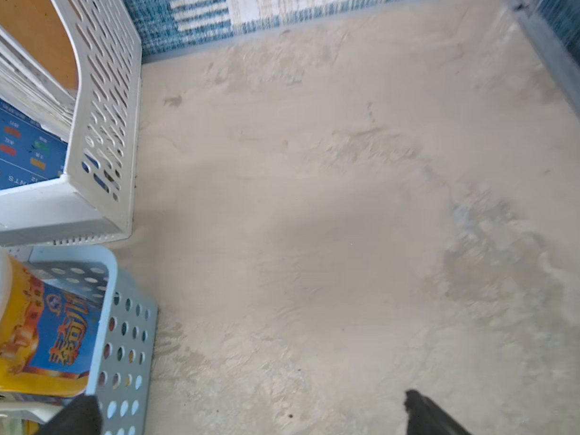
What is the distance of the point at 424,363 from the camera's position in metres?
0.234

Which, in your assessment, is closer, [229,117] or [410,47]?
[229,117]

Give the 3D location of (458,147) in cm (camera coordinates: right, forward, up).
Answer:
(14.9, 31.2, 5.8)

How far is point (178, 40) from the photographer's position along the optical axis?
1.397 feet

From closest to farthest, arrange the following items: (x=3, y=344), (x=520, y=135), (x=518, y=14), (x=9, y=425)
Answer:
(x=3, y=344), (x=9, y=425), (x=520, y=135), (x=518, y=14)

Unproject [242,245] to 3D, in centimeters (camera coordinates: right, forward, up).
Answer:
(-4.4, 27.9, -2.4)

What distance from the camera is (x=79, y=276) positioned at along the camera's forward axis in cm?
21.0

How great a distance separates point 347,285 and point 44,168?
0.270m

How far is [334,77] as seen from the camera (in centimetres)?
36.2

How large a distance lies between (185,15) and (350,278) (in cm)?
36.7

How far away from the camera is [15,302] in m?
0.131

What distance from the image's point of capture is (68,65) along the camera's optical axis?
10.06 inches

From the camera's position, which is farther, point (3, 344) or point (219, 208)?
point (219, 208)

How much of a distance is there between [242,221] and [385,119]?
169 millimetres

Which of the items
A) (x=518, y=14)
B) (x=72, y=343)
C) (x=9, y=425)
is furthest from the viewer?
(x=518, y=14)

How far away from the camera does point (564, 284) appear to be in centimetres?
25.5

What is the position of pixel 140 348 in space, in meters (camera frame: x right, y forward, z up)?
(-0.110, 0.219, -0.090)

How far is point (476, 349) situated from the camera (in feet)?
0.779

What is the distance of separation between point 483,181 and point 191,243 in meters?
0.258

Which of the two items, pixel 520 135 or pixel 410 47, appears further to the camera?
pixel 410 47

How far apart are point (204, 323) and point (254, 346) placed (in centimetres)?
4.5

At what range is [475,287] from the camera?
0.842 feet

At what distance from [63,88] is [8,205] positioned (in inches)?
3.84
